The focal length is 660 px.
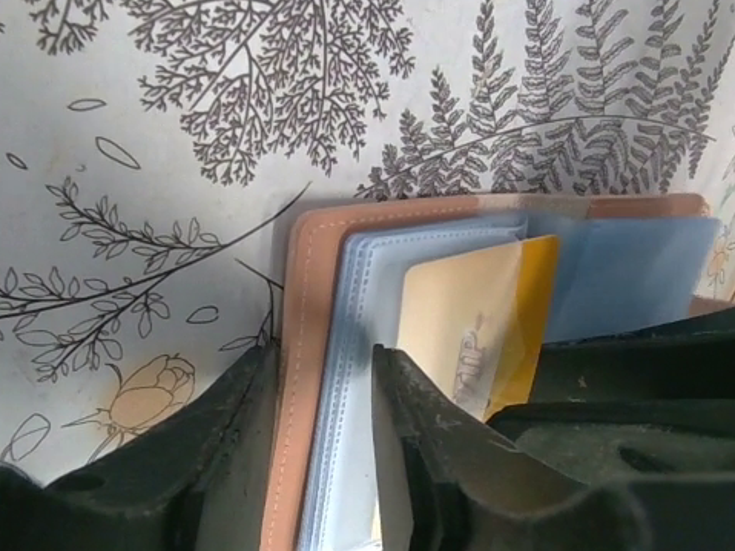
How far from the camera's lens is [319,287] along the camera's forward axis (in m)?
0.146

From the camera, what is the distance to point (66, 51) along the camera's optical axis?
101 millimetres

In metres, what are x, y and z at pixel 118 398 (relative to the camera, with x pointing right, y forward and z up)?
(-0.050, 0.130, -0.025)

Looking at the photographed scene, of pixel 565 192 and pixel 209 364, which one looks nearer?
pixel 209 364

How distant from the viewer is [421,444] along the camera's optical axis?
0.286 ft

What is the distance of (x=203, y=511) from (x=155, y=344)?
0.072 meters

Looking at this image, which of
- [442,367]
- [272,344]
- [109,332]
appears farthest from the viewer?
[442,367]

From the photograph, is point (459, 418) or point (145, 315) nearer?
point (459, 418)

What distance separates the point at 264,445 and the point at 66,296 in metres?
0.045

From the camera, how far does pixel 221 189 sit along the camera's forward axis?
127mm

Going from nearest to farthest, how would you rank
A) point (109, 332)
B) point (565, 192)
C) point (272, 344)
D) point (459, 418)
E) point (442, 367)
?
point (459, 418) < point (109, 332) < point (272, 344) < point (442, 367) < point (565, 192)

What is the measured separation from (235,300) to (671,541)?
0.116 meters

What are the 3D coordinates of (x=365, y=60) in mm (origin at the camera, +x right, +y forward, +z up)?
(-1, 137, 44)

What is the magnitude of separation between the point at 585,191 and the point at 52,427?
161 mm

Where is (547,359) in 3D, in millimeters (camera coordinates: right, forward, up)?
(52, 196, -25)

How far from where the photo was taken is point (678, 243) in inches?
8.71

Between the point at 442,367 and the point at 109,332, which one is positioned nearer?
the point at 109,332

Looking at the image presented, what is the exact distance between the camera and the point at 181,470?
76mm

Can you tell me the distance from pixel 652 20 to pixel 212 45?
13.9 centimetres

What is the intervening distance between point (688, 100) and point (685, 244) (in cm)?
4.8

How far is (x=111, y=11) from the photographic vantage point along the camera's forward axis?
103 mm

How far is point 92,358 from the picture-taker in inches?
4.86

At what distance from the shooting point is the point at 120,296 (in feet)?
0.401
